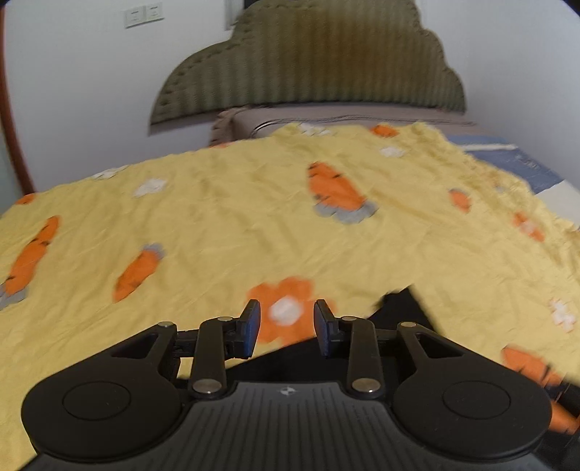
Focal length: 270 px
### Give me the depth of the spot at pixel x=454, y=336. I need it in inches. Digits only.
9.8

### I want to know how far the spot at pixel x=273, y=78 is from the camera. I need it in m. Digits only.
1.086

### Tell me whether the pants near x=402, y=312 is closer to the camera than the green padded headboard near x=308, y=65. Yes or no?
yes

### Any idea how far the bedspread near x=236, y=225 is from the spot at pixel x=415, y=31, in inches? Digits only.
65.4

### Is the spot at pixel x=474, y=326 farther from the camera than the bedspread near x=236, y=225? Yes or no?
no

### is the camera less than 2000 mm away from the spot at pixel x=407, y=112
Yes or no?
yes

